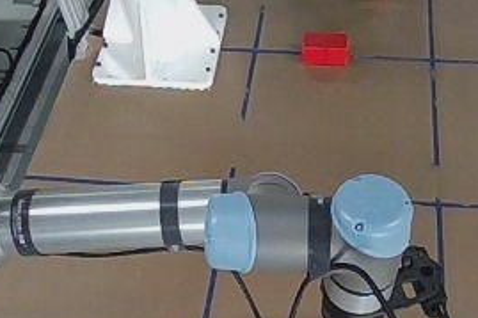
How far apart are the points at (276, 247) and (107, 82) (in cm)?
96.3
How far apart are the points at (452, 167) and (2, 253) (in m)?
0.843
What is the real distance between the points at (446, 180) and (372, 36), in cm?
43.9
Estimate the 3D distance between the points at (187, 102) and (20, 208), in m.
0.710
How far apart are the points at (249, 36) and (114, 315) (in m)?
0.732
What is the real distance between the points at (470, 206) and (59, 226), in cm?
76.7
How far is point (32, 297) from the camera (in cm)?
112.2
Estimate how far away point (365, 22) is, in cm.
154.0
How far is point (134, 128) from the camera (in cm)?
134.9
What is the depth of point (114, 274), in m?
1.152
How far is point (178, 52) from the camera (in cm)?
142.9
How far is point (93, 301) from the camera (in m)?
1.121
